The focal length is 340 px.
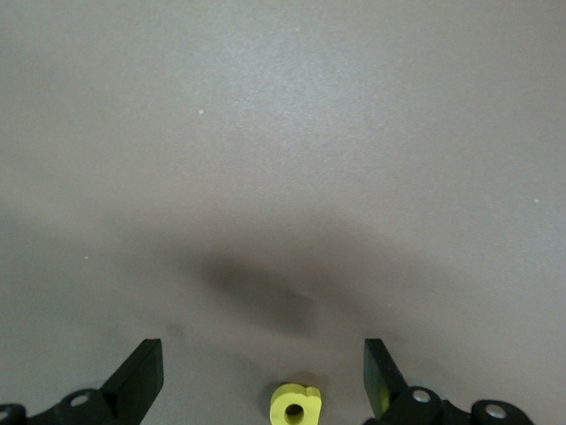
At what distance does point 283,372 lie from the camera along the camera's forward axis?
177 mm

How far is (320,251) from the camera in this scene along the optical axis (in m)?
0.168

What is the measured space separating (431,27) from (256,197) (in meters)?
0.111

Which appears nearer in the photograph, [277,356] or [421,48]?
[421,48]

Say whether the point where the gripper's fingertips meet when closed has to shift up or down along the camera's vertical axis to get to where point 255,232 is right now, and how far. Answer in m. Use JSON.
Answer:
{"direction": "up", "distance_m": 0.054}

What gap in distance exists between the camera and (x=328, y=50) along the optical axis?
0.511ft

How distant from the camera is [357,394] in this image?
17.8 cm

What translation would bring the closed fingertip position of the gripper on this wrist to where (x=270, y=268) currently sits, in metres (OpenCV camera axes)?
(0.003, -0.036, 0.005)

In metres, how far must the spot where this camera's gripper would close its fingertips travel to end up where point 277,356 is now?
0.016

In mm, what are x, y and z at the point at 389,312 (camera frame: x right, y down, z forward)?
(52, 48, 172)

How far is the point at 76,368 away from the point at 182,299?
69mm

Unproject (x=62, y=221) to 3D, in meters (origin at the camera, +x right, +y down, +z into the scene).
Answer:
(-0.110, 0.003, 0.167)

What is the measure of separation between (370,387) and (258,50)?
0.153 meters

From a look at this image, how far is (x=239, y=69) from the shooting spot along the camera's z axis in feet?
0.516

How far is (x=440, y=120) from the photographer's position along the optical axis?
0.523ft

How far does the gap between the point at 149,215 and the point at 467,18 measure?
174mm

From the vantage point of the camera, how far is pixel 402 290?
17.0cm

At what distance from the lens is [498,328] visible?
172 mm

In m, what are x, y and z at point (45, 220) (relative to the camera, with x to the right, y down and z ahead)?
(-0.118, 0.002, 0.167)

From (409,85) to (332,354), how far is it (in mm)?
136

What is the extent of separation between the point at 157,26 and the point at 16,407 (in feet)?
0.506

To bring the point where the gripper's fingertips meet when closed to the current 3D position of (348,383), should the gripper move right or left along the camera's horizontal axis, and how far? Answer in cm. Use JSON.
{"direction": "right", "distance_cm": 4.3}

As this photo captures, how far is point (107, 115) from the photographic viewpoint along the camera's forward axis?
0.527 feet
